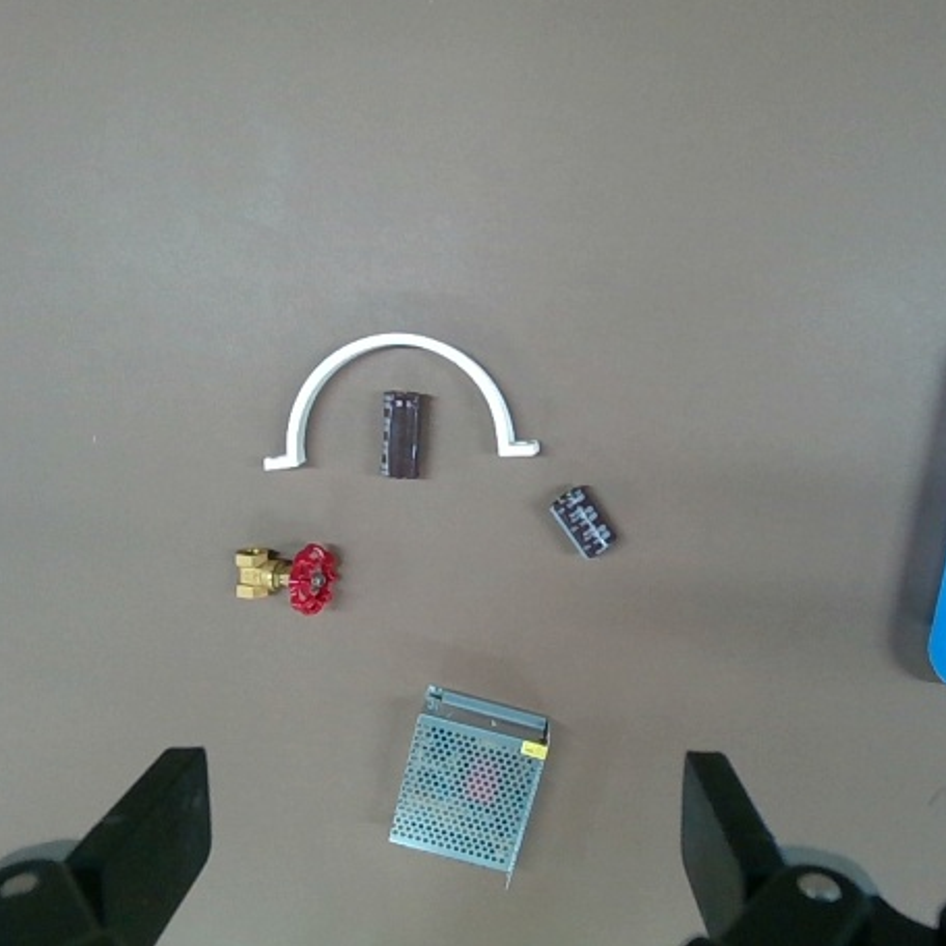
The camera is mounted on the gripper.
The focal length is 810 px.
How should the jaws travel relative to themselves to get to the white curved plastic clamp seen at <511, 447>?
20 millimeters right, 58 millimeters up and 413 millimeters forward in the hand's frame.
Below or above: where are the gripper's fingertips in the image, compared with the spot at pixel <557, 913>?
In the image, the gripper's fingertips are above the spot at pixel <557, 913>.
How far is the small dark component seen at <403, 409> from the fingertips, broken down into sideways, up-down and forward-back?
Travel 56 millimeters left, 85 millimeters up and 418 millimeters forward.
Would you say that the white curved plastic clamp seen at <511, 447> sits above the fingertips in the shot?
Yes.
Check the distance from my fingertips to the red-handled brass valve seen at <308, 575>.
That's about 435 millimeters.
